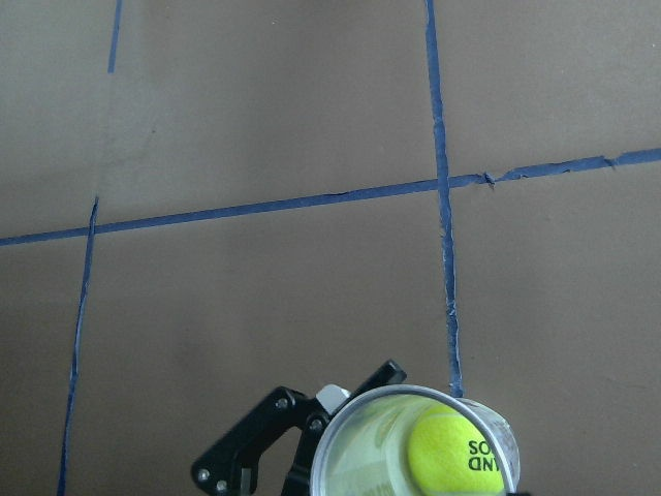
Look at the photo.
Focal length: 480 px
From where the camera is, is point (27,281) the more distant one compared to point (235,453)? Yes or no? yes
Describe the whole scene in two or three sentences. A brownish flat surface is marked with blue tape lines that cross each other. At the bottom, a clear round container holds a yellow-green ball with dark lettering on it. Black jointed gripper parts are next to the container.
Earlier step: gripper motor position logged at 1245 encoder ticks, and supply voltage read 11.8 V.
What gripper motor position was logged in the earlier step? 1245 encoder ticks
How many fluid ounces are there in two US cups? Two US cups contain 16 US fluid ounces.
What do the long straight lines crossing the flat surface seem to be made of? Strips of tape
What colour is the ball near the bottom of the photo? Bright yellow-green
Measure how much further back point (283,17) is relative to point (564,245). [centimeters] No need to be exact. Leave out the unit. 16
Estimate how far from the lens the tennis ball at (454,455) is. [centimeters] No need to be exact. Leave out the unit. 15
